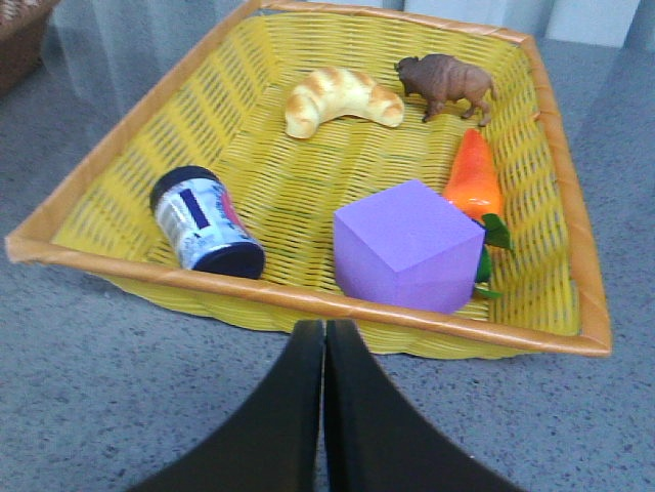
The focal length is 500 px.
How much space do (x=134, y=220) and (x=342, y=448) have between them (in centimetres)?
28.1

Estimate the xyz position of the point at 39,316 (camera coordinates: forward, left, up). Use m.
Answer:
(0.306, 0.171, -0.049)

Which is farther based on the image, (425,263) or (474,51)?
(474,51)

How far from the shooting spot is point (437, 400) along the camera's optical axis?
0.907 feet

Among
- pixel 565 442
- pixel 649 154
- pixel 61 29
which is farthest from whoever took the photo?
pixel 61 29

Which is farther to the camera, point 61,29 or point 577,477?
point 61,29

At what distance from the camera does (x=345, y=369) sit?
0.292 feet

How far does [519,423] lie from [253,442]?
0.243m

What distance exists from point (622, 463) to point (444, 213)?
6.09 inches

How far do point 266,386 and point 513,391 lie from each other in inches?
9.42

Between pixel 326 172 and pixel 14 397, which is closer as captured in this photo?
pixel 14 397

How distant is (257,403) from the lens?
7.8cm

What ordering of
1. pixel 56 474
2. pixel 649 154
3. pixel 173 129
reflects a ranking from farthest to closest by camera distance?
pixel 649 154
pixel 173 129
pixel 56 474

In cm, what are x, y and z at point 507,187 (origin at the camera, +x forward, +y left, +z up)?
(37.5, -13.6, 3.5)

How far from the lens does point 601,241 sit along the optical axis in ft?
1.241

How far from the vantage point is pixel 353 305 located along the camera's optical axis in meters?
0.230

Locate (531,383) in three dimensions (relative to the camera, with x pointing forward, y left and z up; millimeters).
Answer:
(288, -117, -85)

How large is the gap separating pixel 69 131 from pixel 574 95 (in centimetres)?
50.4

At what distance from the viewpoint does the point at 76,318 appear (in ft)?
1.004

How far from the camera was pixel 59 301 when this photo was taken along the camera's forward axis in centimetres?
31.4

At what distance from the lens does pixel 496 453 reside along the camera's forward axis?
10.15 inches

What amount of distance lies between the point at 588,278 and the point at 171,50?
50.1 centimetres

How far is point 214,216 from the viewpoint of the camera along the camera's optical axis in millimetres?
291
